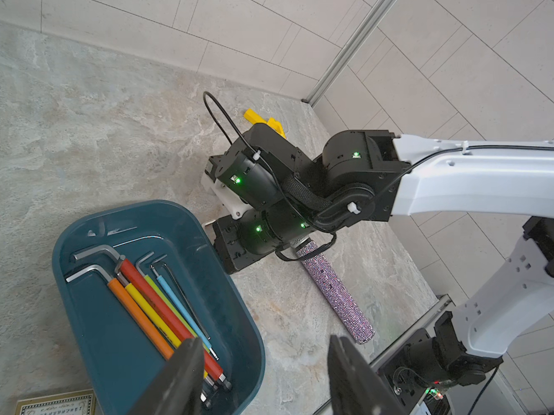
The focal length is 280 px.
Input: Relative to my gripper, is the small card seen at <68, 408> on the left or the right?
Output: From what I can see, left.
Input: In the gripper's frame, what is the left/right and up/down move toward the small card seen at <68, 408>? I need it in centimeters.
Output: Move 17.4 cm to the left and 18.3 cm down.
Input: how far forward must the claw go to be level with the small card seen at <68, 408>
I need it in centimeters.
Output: That'd be 7.1 cm.
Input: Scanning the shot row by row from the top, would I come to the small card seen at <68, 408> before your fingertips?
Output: No.
